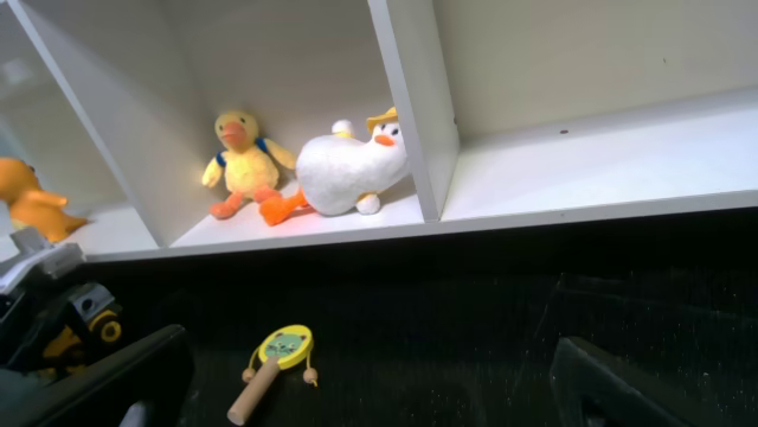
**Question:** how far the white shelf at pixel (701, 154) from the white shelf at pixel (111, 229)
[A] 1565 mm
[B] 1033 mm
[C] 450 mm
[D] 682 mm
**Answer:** [D]

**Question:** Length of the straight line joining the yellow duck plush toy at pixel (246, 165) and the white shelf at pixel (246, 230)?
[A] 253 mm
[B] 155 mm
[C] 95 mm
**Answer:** [C]

